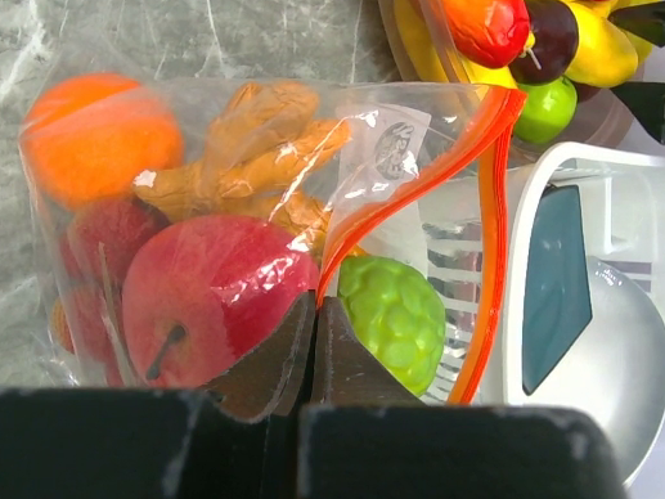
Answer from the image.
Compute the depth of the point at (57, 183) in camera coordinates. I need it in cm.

22.5

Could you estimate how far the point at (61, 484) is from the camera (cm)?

3.0

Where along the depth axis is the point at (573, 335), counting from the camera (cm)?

55.7

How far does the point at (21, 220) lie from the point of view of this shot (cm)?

27.9

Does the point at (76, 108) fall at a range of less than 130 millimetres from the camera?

No.

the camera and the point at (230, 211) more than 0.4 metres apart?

No.

